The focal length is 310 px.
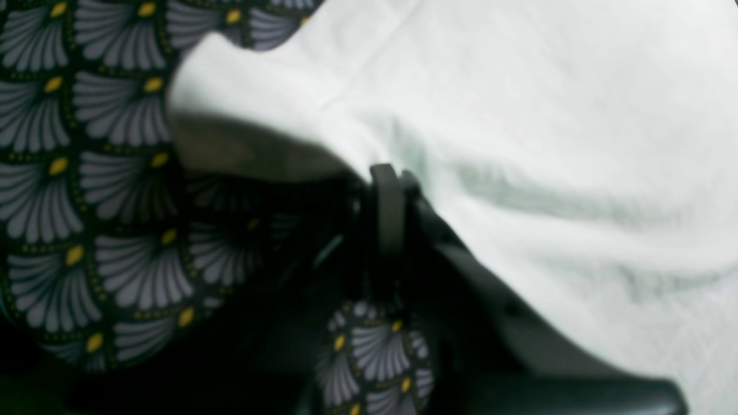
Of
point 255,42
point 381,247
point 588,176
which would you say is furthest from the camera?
point 588,176

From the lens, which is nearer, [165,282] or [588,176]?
[165,282]

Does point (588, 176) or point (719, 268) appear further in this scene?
point (719, 268)

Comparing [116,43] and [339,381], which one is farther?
[339,381]

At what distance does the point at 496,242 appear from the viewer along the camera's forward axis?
6.51 inches

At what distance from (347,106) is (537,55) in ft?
0.400

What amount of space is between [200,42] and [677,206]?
0.307 m

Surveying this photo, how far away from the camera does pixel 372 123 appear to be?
139 mm

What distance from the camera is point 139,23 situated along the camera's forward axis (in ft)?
0.360

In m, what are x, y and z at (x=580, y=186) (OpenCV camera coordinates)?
(0.121, -0.014, 0.185)

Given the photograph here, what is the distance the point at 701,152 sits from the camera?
23.9 centimetres

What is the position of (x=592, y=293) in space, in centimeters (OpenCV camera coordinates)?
(13.2, 5.0, 18.9)

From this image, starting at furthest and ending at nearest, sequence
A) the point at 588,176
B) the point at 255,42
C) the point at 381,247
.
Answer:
the point at 588,176 → the point at 255,42 → the point at 381,247

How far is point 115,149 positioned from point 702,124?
0.375 m

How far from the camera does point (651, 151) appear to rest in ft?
0.702

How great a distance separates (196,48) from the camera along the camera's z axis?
4.56 inches

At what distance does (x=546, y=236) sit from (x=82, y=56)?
0.219 metres

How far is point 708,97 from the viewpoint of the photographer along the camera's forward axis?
0.248 metres

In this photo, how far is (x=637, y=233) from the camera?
205 millimetres

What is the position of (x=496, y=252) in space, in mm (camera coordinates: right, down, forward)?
(63, 22, 164)

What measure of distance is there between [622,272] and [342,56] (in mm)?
211

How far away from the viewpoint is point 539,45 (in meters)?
0.180

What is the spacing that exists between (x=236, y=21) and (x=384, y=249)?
107 mm
